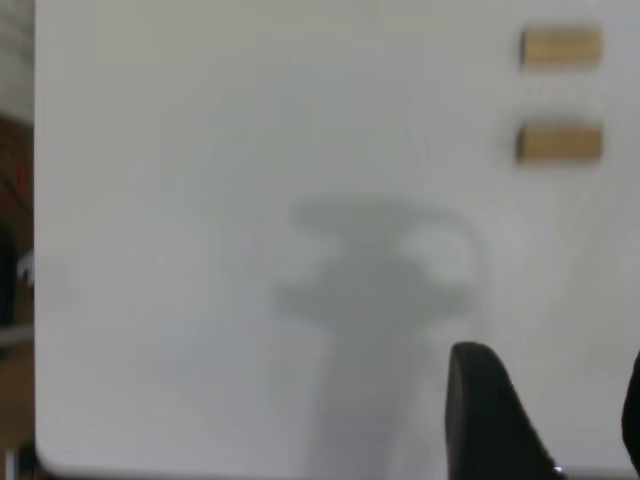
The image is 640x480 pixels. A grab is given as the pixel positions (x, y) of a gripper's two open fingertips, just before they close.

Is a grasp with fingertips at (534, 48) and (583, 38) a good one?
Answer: No

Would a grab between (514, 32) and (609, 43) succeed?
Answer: Yes

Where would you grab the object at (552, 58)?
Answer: [[557, 76], [563, 15]]

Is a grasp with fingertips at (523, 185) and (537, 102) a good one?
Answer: Yes

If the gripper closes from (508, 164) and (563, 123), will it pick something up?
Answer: No

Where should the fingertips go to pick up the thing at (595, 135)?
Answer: [[515, 119], [595, 174]]

